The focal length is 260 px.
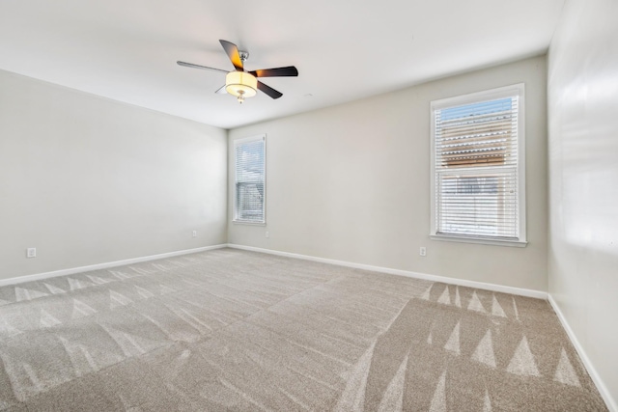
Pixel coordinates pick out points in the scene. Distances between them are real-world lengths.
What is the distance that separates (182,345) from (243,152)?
4.58 metres

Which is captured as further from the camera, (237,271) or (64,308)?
(237,271)

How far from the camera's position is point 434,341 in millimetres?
2088

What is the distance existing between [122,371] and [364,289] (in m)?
2.48

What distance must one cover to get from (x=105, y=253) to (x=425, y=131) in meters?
5.33

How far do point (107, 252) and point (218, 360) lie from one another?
12.0 ft

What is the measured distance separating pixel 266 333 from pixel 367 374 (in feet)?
2.99

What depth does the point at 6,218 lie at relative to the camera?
133 inches

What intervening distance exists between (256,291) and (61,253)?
3.08m

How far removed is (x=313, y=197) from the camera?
190 inches

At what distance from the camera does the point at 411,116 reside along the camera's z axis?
148 inches

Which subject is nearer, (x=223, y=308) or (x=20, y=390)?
(x=20, y=390)

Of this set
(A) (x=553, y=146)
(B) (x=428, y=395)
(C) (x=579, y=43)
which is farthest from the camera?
(A) (x=553, y=146)

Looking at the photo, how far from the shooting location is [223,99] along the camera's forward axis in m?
4.28

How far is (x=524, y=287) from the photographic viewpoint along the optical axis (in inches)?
119

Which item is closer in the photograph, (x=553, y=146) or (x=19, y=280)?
(x=553, y=146)

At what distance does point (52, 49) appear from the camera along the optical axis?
2.87 meters

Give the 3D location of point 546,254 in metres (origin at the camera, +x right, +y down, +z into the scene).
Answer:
(2.66, 0.54, 2.93)

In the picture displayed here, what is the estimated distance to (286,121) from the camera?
5172mm

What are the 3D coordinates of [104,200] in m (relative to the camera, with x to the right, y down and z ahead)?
(-3.35, -0.10, 4.27)

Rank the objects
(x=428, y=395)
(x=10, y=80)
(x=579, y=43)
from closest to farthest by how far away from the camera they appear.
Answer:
(x=428, y=395)
(x=579, y=43)
(x=10, y=80)

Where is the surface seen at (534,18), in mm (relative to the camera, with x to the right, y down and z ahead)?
(2045, -1699, 2361)

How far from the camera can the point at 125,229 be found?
14.8ft
